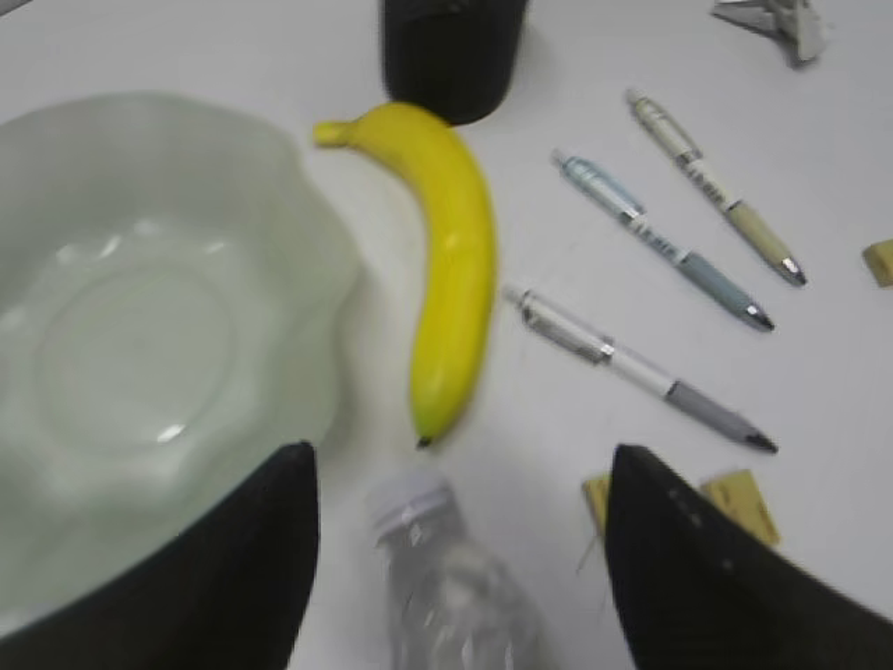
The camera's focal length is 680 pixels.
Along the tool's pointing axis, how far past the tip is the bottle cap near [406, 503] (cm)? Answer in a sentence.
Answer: The remaining forward travel before the fingers are even with the bottle cap near [406, 503] is 12.2 cm.
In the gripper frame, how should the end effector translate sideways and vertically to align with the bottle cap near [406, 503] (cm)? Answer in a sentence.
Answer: The alignment correction needed for the bottle cap near [406, 503] in the end effector's frame is 1.9 cm to the left and 9.0 cm down.
